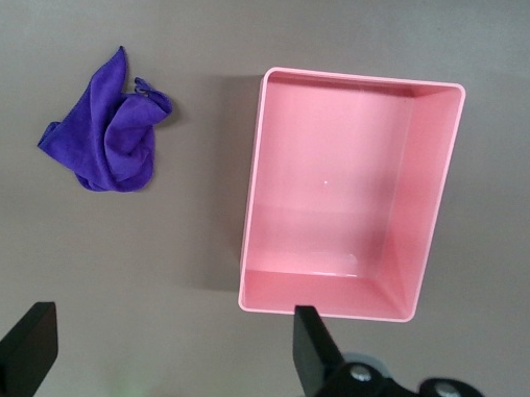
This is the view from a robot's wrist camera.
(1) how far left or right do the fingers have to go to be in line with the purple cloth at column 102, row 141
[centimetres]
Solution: left: 12.8 cm
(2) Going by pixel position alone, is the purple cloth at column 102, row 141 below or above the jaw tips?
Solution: above
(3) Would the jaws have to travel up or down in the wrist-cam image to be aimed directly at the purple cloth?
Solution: up
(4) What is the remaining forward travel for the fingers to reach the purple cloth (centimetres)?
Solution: 40.3 cm
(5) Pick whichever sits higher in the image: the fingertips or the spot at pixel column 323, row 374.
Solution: the fingertips
